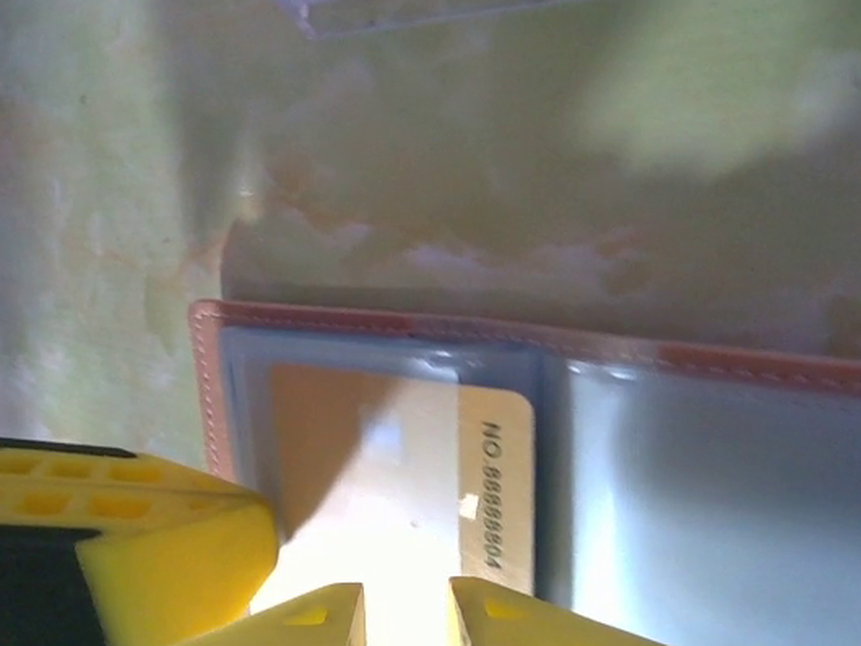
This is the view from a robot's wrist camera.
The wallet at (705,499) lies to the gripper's right.
